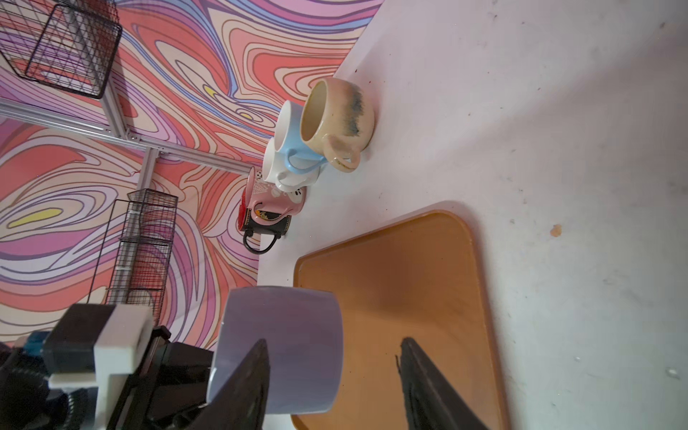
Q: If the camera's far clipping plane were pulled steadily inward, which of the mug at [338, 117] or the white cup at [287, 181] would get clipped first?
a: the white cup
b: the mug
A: a
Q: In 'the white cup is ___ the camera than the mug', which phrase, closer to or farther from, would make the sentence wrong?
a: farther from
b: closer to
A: b
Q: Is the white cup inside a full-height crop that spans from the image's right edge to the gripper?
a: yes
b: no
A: b
